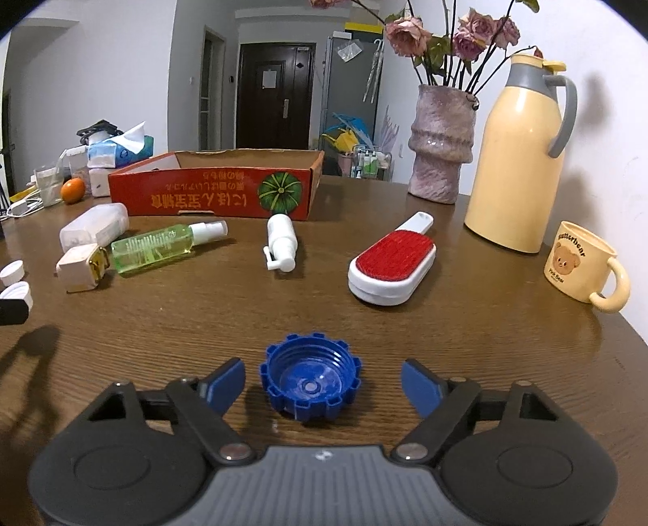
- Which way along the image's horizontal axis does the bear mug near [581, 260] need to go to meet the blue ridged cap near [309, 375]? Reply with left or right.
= left
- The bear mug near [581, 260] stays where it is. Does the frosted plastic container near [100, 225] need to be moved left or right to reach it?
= right
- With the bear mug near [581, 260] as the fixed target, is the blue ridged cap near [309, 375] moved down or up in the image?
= up
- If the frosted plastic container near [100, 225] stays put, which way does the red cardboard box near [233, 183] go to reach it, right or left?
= left
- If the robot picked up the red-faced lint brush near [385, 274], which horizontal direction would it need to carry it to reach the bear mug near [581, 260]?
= right
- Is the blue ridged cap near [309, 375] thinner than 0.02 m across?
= No
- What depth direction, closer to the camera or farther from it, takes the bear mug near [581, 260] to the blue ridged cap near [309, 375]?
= closer
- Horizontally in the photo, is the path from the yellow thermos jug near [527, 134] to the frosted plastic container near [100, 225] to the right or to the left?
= left
